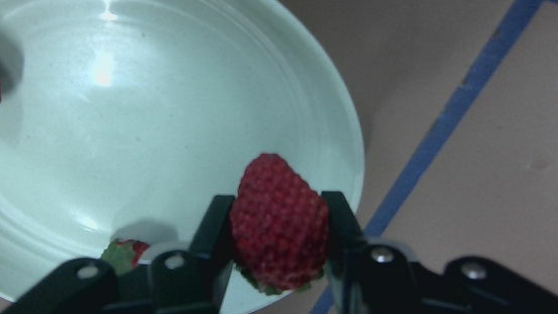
How far away from the viewer does the held strawberry sit? Answer in a sentence.
Answer: It's 122 mm away.
the held strawberry how wide
Tell me briefly.
Answer: The held strawberry: about 27 mm.
